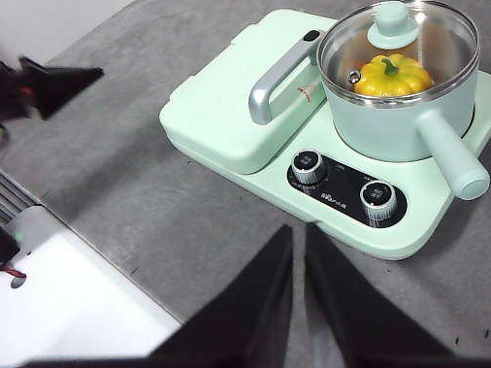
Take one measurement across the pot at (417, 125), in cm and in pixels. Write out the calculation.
Physical size ≈ 17.4 cm
Opposite edges: (364, 155), (433, 1)
Apparent size = √((433 − 364)² + (155 − 1)²) = 169 px
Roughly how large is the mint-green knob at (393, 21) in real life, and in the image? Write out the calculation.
Physical size ≈ 4.3 cm
Opposite edges: (393, 1), (393, 48)
Apparent size = 48 − 1 = 47 px
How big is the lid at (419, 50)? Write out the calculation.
Physical size ≈ 15.4 cm
Opposite edges: (319, 62), (479, 43)
Apparent size = √((479 − 319)² + (62 − 43)²) = 161 px
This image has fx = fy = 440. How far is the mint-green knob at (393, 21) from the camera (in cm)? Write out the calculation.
Distance = focal length × physical size / apparent size = 440 × 4.3 / 47 = 40.3 cm
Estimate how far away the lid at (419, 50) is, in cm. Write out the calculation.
Distance = focal length × physical size / apparent size = 440 × 15.4 / 161 = 42.1 cm
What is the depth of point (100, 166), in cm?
63.9
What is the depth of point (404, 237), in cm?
39.5
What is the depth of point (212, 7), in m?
0.882
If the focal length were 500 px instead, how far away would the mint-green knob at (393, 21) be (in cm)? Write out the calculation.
Distance = focal length × physical size / apparent size = 500 × 4.3 / 47 = 45.7 cm
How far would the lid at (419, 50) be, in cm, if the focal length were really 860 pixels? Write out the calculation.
Distance = focal length × physical size / apparent size = 860 × 15.4 / 161 = 82.3 cm
